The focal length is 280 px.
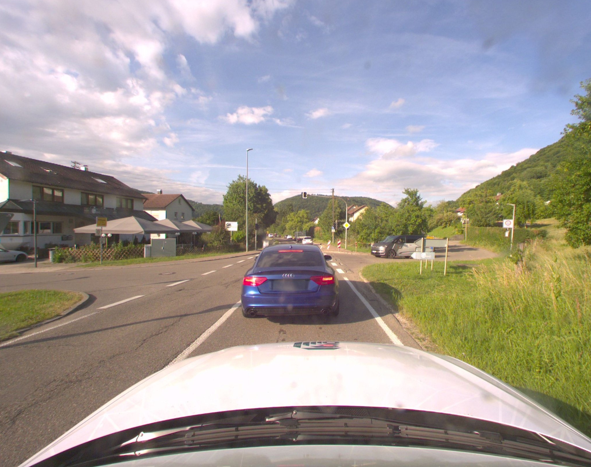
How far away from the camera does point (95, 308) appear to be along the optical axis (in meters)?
6.89

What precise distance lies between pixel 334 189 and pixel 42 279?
42917 millimetres

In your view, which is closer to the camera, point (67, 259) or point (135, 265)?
point (135, 265)

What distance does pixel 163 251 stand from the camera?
78.5 ft

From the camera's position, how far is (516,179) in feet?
186

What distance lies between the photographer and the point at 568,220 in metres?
10.4

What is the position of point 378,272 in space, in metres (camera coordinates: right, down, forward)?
(3.30, 1.52, 10.92)

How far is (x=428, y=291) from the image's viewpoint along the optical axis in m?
6.74

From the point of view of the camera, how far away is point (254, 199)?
230ft

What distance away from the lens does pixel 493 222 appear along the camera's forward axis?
4182 cm

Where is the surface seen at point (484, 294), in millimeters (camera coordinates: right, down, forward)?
(4016, 1274, 5710)

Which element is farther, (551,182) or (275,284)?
(551,182)

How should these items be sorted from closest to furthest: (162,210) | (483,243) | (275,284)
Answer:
(275,284) → (483,243) → (162,210)

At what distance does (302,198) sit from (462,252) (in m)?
17.6

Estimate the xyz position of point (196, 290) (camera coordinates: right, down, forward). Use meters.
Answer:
(-2.97, 1.72, 8.75)

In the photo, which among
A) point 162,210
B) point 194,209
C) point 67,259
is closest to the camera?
point 67,259

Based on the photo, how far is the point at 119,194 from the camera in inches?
1459

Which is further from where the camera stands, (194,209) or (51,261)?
(194,209)

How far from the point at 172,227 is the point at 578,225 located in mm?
31767

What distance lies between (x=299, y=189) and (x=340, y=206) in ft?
30.1

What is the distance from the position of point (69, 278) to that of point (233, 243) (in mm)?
19784

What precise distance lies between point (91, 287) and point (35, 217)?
24.6 m

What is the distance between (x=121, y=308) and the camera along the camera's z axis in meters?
6.73
